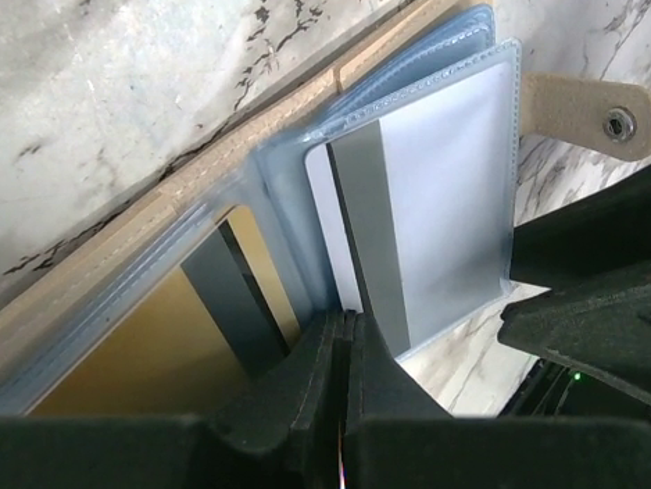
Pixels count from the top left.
Operator: What's the depth of the pale credit card at pixel (447, 193) in this frame? Use centimeters.
Robot: 14.2 centimeters
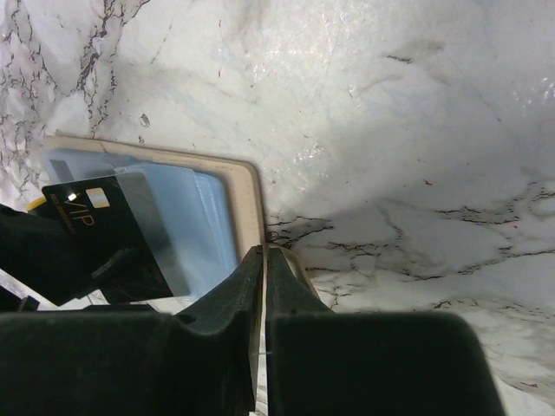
Operator: What's the depth of the black card at pixel (104, 225) in this frame? Use centimeters.
Robot: 18.5 centimeters
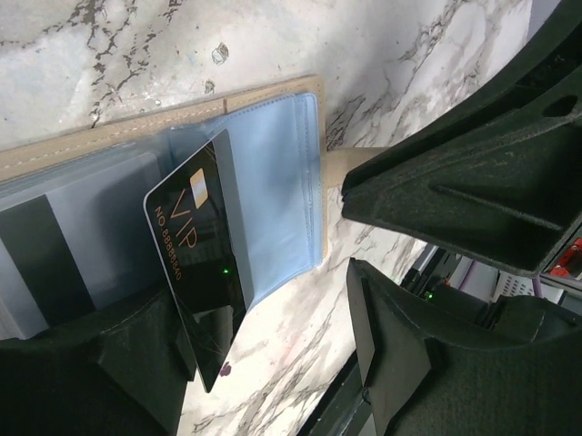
Operator: What's the depth of the card holder at pixel (273, 182) in this frame? Use centimeters.
Robot: 16.2 centimeters
